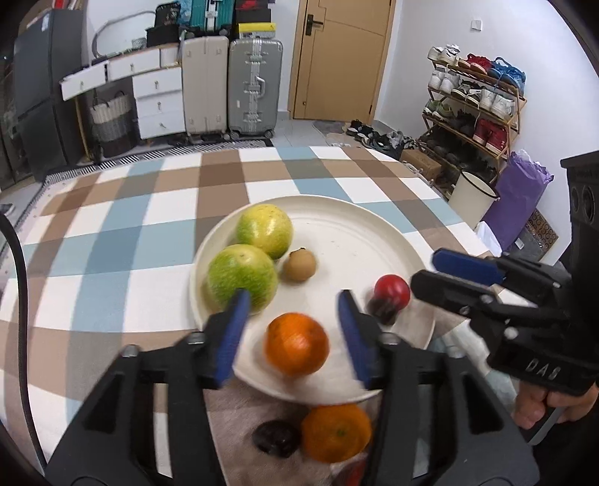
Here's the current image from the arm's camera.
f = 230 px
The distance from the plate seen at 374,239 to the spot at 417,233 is 79mm.
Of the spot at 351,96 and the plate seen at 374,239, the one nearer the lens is the plate seen at 374,239.
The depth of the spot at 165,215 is 234mm.
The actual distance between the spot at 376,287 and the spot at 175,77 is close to 1564mm.
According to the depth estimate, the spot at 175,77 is 1050mm from the camera.
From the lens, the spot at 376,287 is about 172mm away.
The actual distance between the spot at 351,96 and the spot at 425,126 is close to 772mm.
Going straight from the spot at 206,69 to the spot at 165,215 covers 1362mm.
